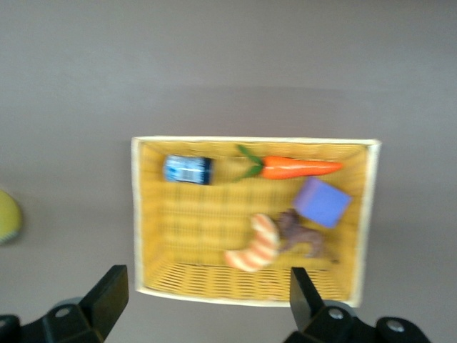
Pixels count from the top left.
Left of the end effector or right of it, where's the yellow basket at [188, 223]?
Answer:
I'd say left.
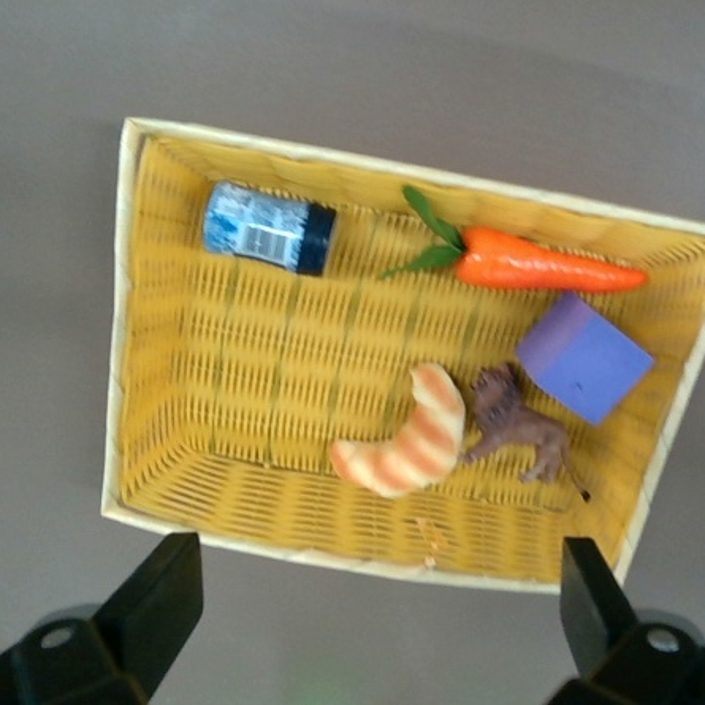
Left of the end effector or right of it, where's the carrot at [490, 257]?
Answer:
I'd say right.
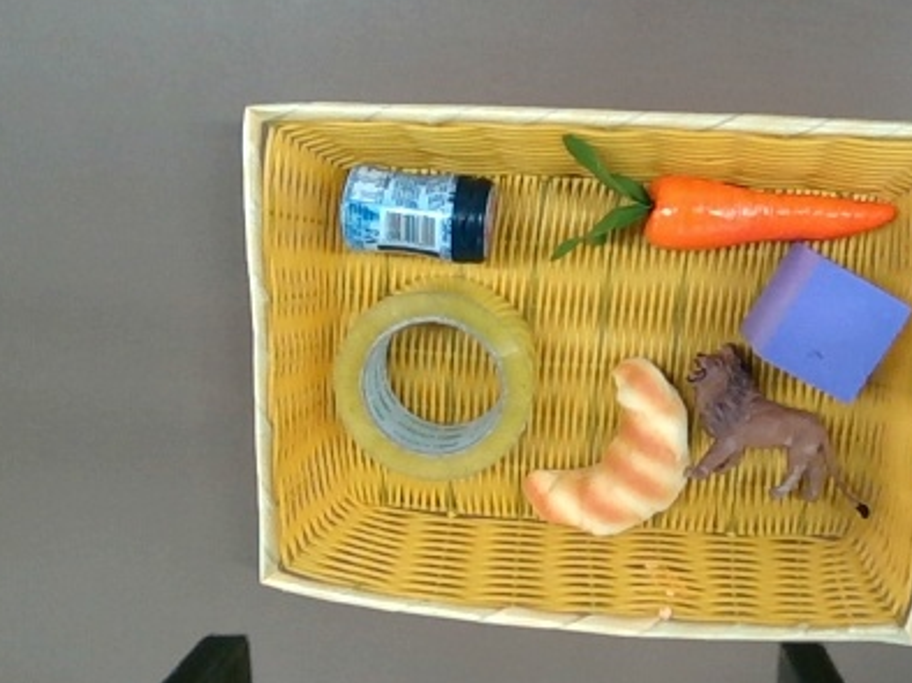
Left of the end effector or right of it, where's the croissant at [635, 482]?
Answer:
I'd say right.
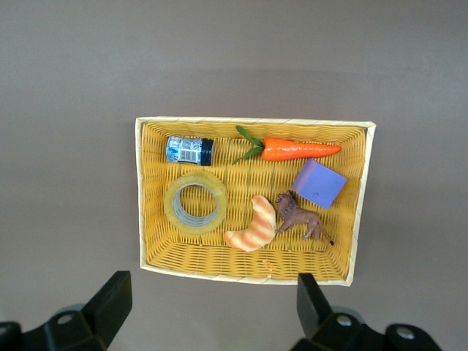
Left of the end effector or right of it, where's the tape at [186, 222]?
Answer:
I'd say left.
